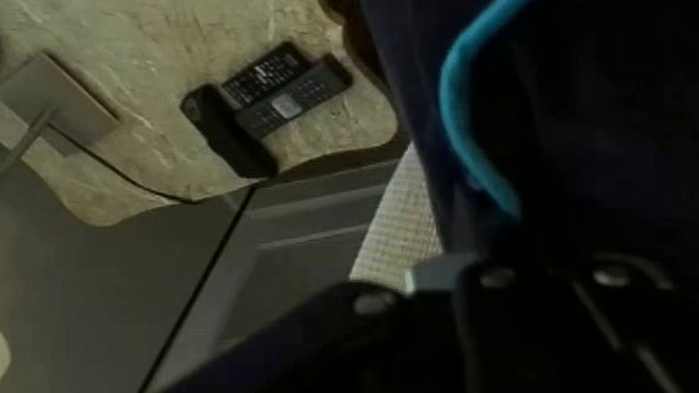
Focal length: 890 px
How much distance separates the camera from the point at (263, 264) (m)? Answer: 1.854
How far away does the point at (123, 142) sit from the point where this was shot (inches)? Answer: 53.6
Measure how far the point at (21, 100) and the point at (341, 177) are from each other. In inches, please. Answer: 29.1
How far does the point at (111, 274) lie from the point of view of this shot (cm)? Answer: 165.7
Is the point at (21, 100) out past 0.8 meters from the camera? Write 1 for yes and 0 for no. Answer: 1
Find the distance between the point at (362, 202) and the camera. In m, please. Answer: 1.847
